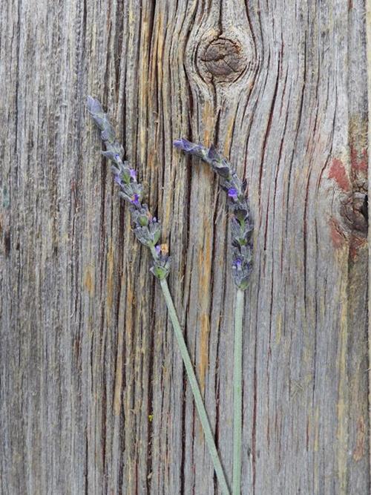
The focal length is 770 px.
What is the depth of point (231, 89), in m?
0.303
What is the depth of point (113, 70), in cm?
31.5
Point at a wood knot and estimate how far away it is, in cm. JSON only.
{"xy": [222, 60], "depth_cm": 30.1}
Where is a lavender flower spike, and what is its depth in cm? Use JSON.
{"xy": [130, 191], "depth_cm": 30.8}
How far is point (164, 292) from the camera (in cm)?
30.8
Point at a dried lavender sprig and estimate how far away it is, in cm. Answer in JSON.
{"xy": [236, 206], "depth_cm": 29.9}
